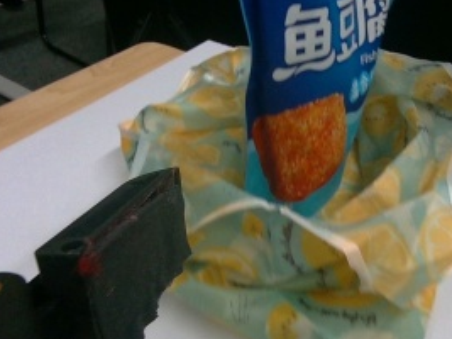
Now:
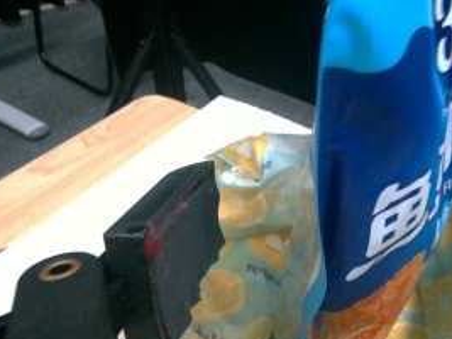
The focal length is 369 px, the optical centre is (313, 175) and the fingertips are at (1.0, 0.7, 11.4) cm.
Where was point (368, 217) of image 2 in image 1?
[281, 23]
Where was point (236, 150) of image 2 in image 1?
[217, 64]
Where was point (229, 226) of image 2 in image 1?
[210, 115]
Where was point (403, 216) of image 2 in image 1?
[310, 38]
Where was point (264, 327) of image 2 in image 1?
[233, 175]
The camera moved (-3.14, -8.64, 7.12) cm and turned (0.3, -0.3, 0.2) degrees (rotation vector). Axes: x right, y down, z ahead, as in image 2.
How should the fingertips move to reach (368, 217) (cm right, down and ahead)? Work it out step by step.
Match in image 1: (281, 23)
Lens distortion: small
With the camera's turn undone = (281, 23) rotated by (-0.3, 0.3, -0.2) degrees = (282, 25)
Disparity in y = 25 - 217 = -192 px
Pixels from centre = 25 - 175 = -150 px
Depth = (focal length * move down - pixels from centre * move ahead) / disparity = (369 * (-8.64) - (-150) * 7.12) / (-192) = (-3188.16 - (-1068)) / (-192) = -2120.16 / (-192) = 11.0 cm
Right of the camera = (x - centre x) * depth / focal length = (368 - 313) * 11.0 / 369 = 1.6 cm
Down from the camera = (y - centre y) * depth / focal length = (217 - 175) * 11.0 / 369 = 1.3 cm
Offset = (right, down, depth) - fingertips = (1.6, 1.3, 11.0) - (1.0, 0.7, 11.4) = (0.6, 0.6, -0.4) cm
Between the fingers? yes
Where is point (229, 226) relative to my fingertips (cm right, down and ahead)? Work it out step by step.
Match in image 1: (210, 115)
Lens distortion: small
With the camera's turn undone = (210, 115) rotated by (-0.3, 0.3, -0.2) degrees = (212, 117)
Disparity in y = 117 - 226 = -109 px
Pixels from centre = 117 - 175 = -58 px
Depth = (focal length * move down - pixels from centre * move ahead) / disparity = (369 * (-8.64) - (-58) * 7.12) / (-109) = (-3188.16 - (-412.96)) / (-109) = -2775.2 / (-109) = 25.5 cm
Right of the camera = (x - centre x) * depth / focal length = (229 - 313) * 25.5 / 369 = -5.8 cm
Down from the camera = (y - centre y) * depth / focal length = (226 - 175) * 25.5 / 369 = 3.5 cm
Offset = (right, down, depth) - fingertips = (-5.8, 3.5, 25.5) - (1.0, 0.7, 11.4) = (-6.8, 2.8, 14.1) cm
Between the fingers? no
